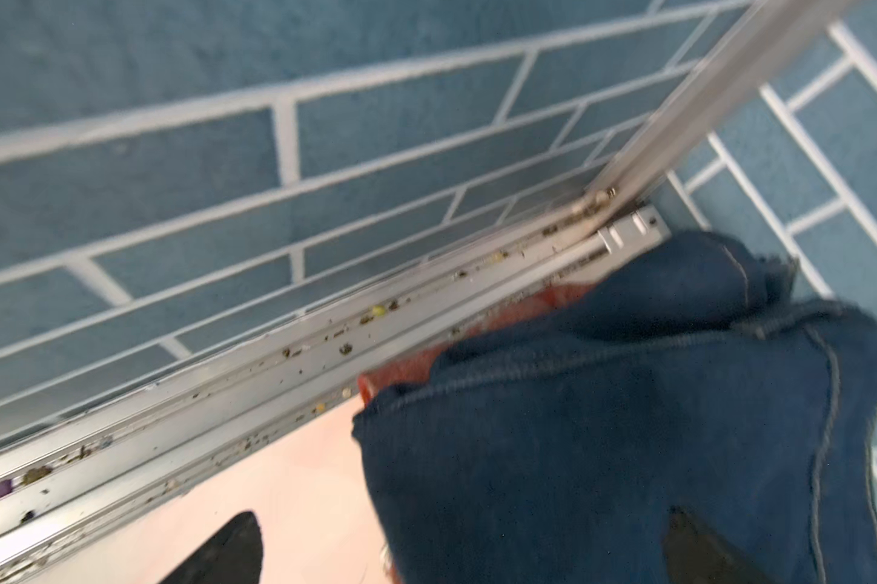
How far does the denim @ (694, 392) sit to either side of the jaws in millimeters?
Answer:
right: 83 millimeters
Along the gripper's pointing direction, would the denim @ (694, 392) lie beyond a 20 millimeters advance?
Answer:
yes
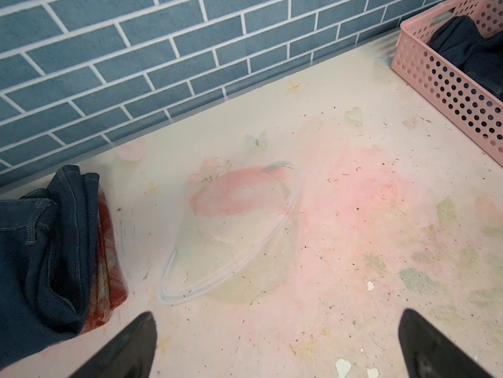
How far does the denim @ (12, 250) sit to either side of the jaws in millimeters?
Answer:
left: 332 millimeters
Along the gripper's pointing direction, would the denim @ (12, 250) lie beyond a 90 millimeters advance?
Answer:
yes
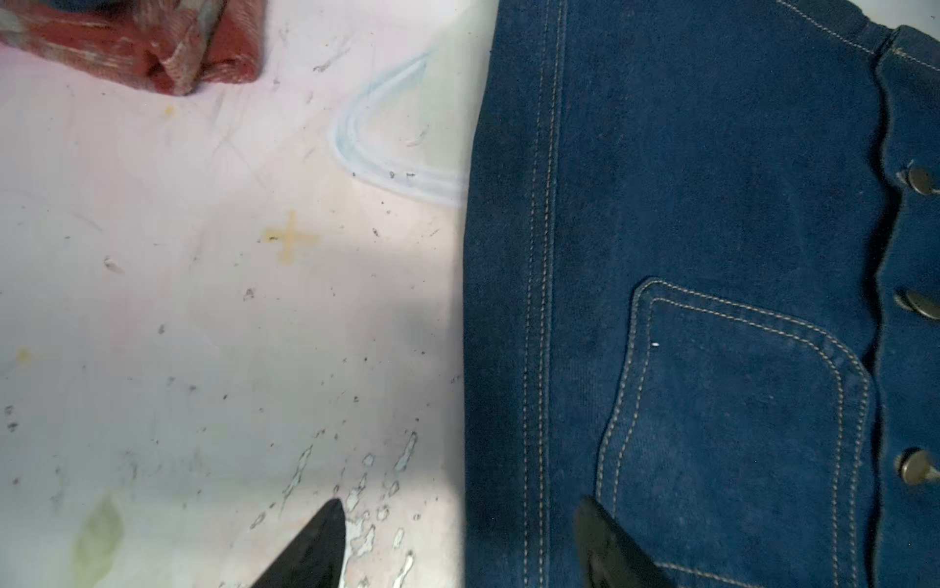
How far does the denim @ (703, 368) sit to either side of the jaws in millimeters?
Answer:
right: 113 millimeters
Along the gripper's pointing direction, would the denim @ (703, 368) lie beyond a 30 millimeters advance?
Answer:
yes
